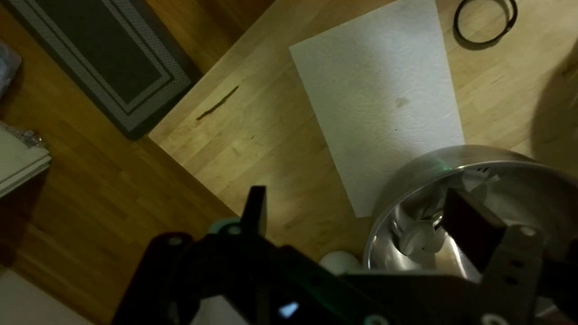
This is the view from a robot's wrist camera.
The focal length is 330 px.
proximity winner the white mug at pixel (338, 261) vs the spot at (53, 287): the white mug at pixel (338, 261)
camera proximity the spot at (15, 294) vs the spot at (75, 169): the spot at (75, 169)
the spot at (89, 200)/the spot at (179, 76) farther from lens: the spot at (89, 200)
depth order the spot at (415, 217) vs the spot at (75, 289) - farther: the spot at (75, 289)
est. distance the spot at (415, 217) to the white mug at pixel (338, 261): 0.15 meters
